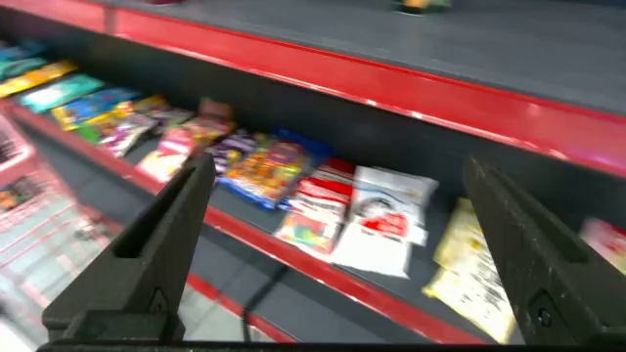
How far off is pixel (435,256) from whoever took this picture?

approx. 63.0 centimetres

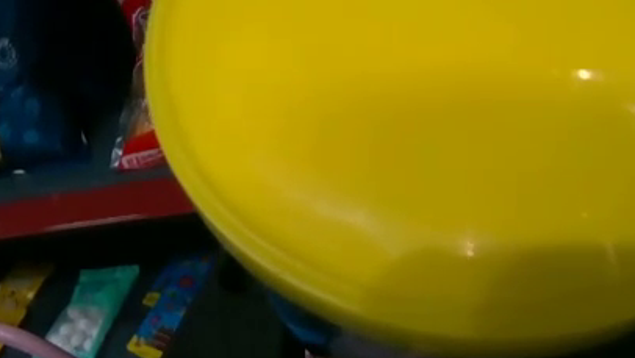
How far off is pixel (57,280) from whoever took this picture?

approx. 111.3 centimetres

